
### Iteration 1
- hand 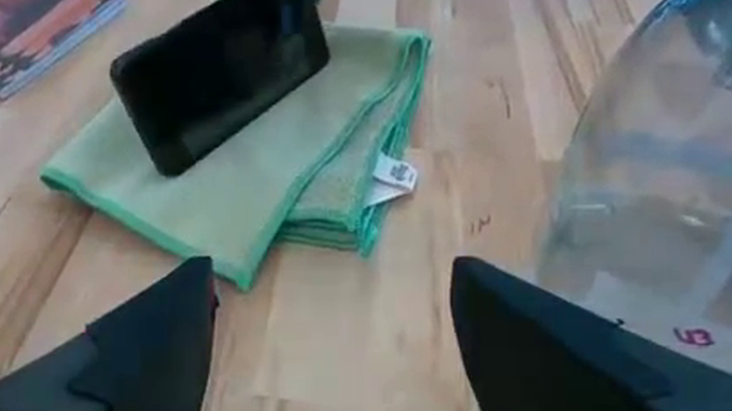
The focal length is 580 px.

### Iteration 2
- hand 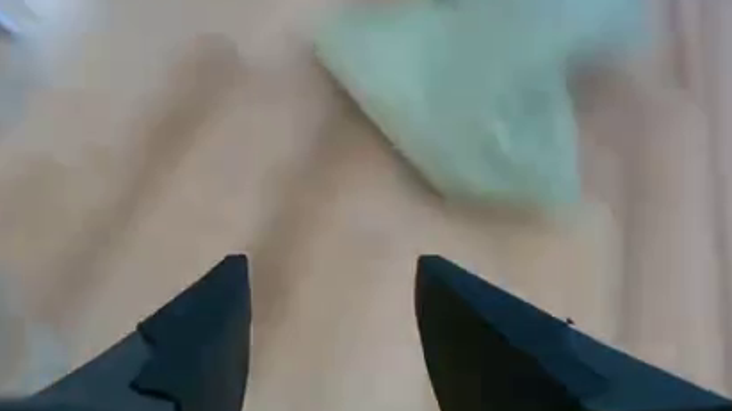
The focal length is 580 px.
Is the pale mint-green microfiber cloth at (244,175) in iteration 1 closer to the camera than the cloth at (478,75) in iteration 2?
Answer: Yes.

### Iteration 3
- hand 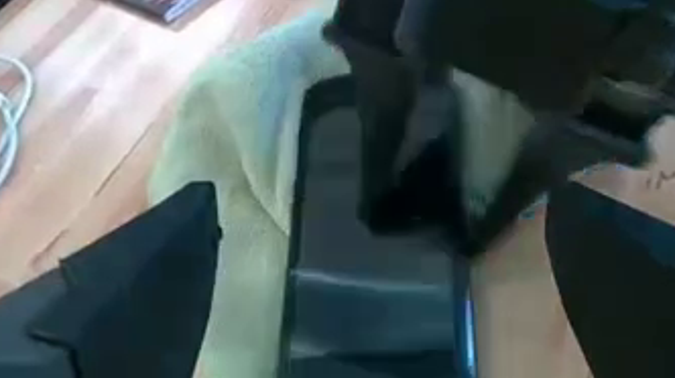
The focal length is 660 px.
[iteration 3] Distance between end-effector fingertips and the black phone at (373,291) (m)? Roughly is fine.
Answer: Around 0.15m.
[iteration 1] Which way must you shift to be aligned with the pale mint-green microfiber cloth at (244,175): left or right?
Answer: Left.
